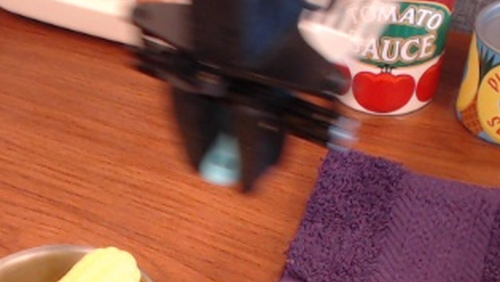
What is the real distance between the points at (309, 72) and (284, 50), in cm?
1.7
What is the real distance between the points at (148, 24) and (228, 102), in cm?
4.5
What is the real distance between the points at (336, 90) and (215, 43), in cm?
4.9
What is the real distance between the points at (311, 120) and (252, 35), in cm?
4.0
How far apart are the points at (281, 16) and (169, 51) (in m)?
0.056
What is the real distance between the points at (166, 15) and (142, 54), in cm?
2.2
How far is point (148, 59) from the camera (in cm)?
40.8
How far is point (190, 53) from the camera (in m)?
0.379
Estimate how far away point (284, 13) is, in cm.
37.2
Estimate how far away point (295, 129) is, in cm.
38.2
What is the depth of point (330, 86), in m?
0.357
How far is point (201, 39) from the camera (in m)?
0.370
